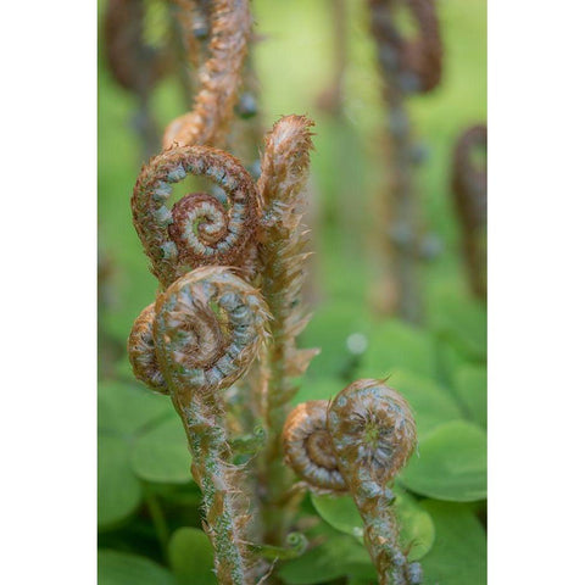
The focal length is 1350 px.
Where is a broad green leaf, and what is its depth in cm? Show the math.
Location: (404, 512)
Opposite edges: (313, 505), (434, 533)
Size in pixels = sqrt((434 - 313)^2 + (533 - 505)^2) = 124 px
Physical size: about 3.2 cm
Distance from the camera = focal length * physical size / size in pixels = 1350 * 3.2 / 124 = 34.8 cm
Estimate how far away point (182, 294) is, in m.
0.289
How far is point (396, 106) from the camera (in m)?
0.520
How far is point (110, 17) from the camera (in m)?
0.490
